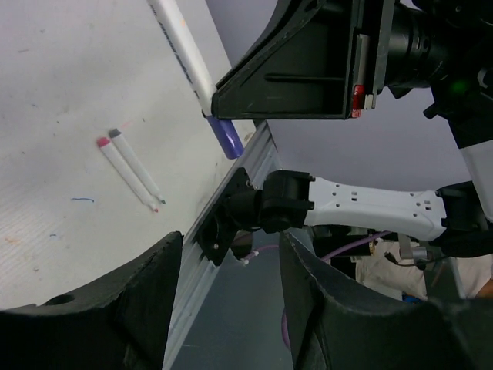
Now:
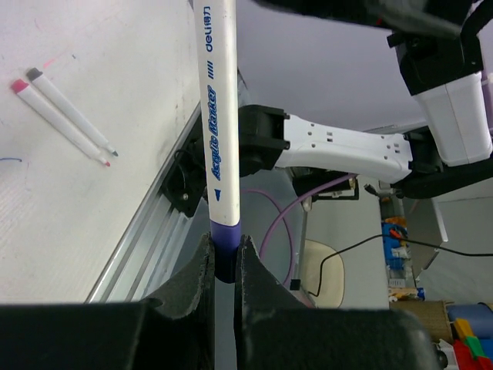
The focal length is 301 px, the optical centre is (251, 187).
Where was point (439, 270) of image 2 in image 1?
hidden
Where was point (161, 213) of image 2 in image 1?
[193, 259]
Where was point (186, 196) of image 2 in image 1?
[216, 245]
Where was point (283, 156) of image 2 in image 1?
[308, 215]
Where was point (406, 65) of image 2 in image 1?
moved
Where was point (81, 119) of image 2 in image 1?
[142, 171]
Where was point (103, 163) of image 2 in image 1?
[153, 209]
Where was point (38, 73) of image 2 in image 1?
[118, 133]
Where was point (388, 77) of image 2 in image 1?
[410, 152]
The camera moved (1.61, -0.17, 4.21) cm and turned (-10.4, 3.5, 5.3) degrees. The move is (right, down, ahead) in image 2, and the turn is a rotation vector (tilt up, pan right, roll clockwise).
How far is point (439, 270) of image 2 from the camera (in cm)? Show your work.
In image 1: hidden, so can't triangulate
Estimated depth ≈ 225.0 cm
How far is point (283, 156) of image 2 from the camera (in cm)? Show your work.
In image 1: (308, 215)
Lens distortion: small
With the camera's turn undone = (308, 215) rotated by (10.4, -3.5, -5.3) degrees = (289, 156)
Disparity in x = 289 - 283 = 6 px, too small to triangulate
Estimated depth ≈ 39.0 cm
